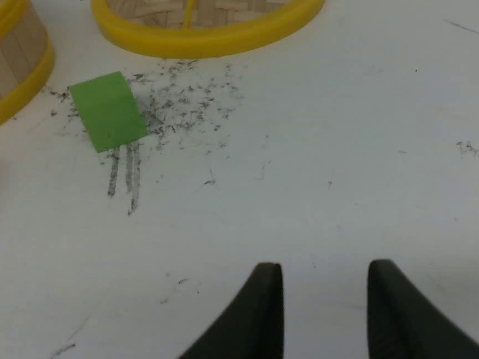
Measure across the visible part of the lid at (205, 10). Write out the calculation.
Actual size ≈ 20.5 cm
Edges: (91, 10), (320, 10)
Apparent size = 320 - 91 = 229 px
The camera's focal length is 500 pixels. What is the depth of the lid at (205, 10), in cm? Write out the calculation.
Depth = focal length * actual size / apparent size = 500 * 20.5 / 229 = 44.8 cm
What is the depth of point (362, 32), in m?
0.426
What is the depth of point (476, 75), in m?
0.370
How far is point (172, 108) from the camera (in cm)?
36.5
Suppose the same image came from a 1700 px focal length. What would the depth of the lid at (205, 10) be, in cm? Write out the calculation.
Depth = focal length * actual size / apparent size = 1700 * 20.5 / 229 = 152.2 cm
